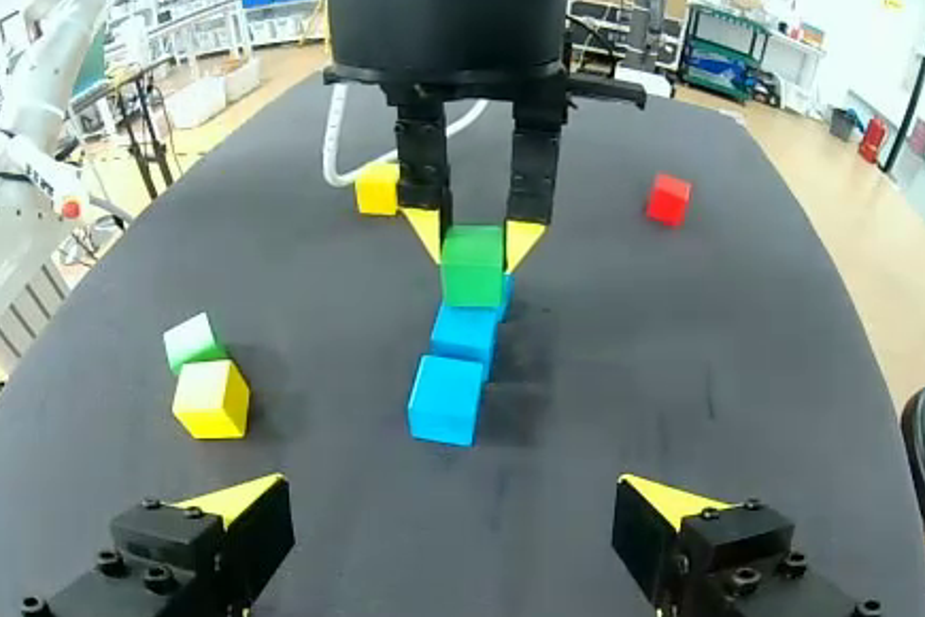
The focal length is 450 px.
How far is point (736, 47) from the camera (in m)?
2.948
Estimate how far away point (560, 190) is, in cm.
37.3
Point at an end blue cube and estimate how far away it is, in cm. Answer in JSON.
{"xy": [447, 388], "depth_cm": 20.1}
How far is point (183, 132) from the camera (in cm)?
234.5
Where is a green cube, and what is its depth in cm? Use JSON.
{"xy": [471, 249], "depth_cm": 22.0}
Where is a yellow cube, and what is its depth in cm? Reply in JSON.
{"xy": [211, 403], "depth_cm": 18.9}
